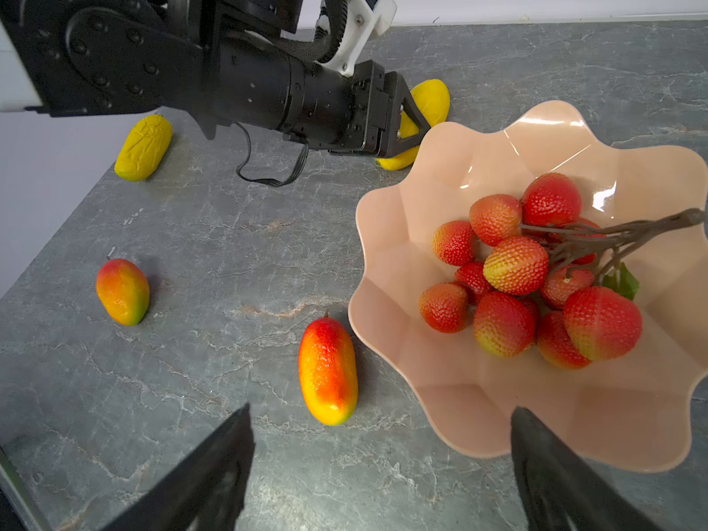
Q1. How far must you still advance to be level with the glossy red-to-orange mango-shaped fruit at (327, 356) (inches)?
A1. 4.5 inches.

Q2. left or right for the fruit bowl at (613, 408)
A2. Right.

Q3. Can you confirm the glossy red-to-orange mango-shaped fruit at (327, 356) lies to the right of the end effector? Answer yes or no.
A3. No.

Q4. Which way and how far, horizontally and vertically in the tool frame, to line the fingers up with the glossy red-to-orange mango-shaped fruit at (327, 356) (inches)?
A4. 1.5 inches to the left, 3.4 inches down.

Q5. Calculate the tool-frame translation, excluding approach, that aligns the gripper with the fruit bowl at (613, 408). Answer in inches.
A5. 5.4 inches to the right, 2.6 inches down.

